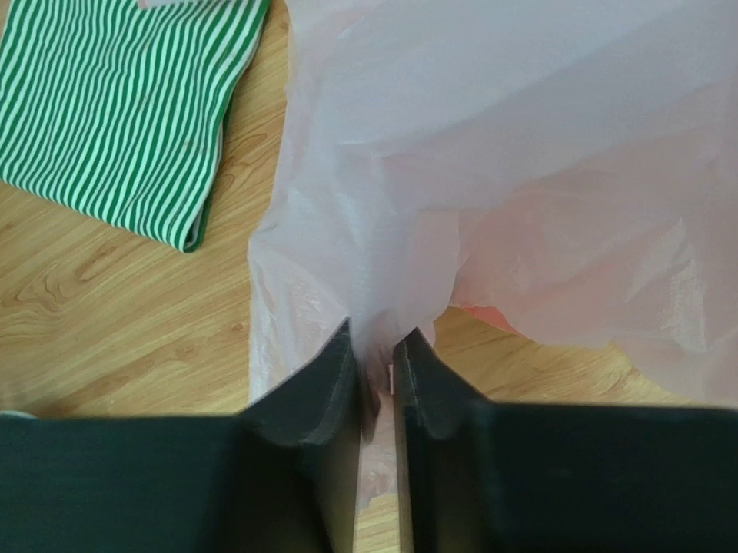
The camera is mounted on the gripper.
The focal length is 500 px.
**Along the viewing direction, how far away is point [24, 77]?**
44.3 centimeters.

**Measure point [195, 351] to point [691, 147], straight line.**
31.9 centimeters.

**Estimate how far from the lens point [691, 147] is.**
22.2 centimeters.

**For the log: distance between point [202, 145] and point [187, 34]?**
8.6 centimeters.

